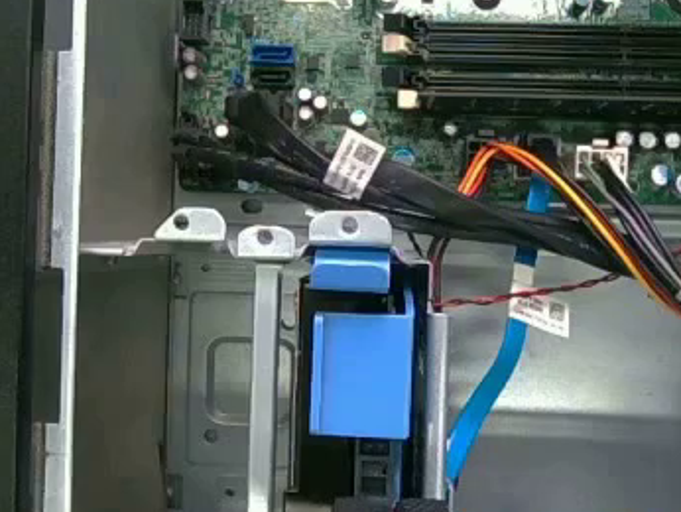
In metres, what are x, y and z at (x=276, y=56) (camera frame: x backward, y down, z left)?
(-0.298, -0.077, 0.025)

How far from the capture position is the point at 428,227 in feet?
0.804

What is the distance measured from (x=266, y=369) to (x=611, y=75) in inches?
7.66

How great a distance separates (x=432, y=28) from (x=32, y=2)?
17.4cm

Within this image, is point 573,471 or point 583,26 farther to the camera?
point 573,471

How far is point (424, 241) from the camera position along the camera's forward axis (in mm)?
274

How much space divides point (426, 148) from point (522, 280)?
0.072 m

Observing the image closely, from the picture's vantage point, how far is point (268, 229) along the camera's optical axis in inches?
6.57

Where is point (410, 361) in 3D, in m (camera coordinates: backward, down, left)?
(-0.166, 0.022, -0.015)

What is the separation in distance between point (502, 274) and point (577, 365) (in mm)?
49

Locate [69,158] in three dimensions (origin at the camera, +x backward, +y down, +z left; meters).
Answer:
(-0.158, -0.020, 0.055)

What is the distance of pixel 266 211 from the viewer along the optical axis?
31.7cm

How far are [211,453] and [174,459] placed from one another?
0.016 metres

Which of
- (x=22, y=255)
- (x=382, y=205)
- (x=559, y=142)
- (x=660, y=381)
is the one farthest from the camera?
(x=660, y=381)

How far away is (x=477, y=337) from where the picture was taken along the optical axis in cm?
31.9

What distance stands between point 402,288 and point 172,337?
0.569 ft

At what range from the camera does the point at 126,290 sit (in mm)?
254

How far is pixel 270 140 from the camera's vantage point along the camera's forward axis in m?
0.254

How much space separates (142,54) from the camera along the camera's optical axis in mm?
237

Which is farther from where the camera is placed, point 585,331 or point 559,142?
point 585,331

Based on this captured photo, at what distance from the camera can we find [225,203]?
1.040ft

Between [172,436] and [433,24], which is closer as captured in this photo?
[433,24]

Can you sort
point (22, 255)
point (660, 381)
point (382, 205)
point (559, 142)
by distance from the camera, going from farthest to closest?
point (660, 381)
point (559, 142)
point (382, 205)
point (22, 255)
